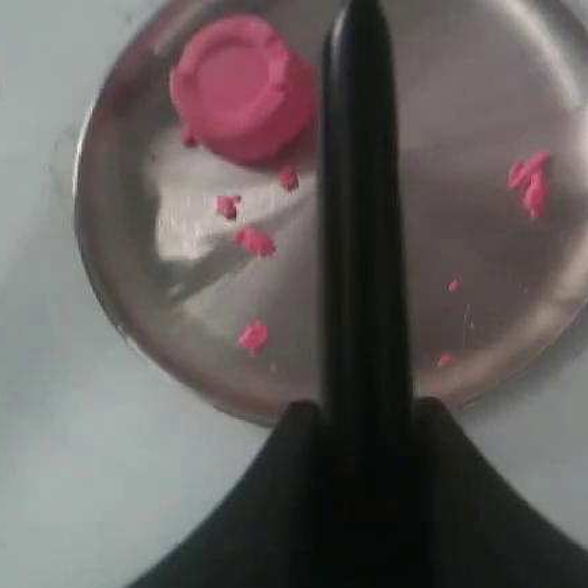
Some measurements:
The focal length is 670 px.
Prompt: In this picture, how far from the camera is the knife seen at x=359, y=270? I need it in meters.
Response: 0.11 m from the camera.

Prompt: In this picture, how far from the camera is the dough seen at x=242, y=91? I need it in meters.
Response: 0.32 m from the camera.

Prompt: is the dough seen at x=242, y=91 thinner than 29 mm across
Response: no

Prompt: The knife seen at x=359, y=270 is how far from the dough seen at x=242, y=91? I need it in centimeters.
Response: ~24 cm

